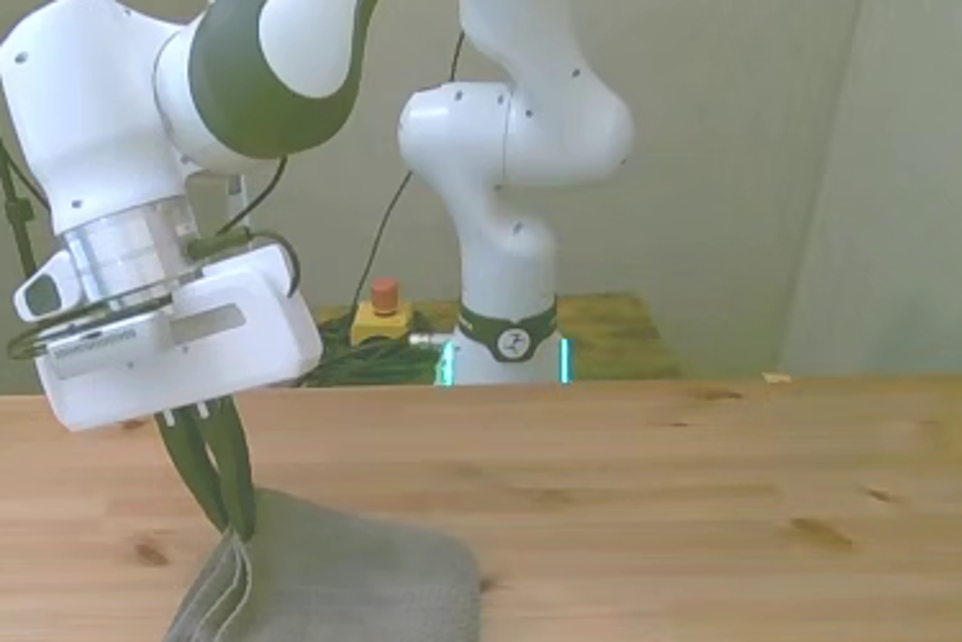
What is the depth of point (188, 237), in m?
0.630
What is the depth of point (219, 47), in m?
0.559
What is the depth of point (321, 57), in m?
0.571
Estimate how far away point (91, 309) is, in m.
0.653
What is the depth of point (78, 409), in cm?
69.1
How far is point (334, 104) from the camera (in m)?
0.585
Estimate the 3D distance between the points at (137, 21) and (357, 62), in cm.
14.4
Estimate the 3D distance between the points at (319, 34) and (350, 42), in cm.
2.7
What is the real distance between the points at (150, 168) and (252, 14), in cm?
11.2
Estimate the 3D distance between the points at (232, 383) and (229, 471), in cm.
6.9
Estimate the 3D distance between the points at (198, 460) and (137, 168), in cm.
19.1
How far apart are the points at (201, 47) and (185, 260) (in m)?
0.124
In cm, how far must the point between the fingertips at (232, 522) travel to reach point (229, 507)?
2.1
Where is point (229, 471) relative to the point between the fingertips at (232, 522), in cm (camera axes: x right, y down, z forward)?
0.1, -3.6, -2.1
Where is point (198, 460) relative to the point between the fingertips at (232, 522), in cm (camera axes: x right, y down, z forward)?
-2.0, -4.3, -2.0
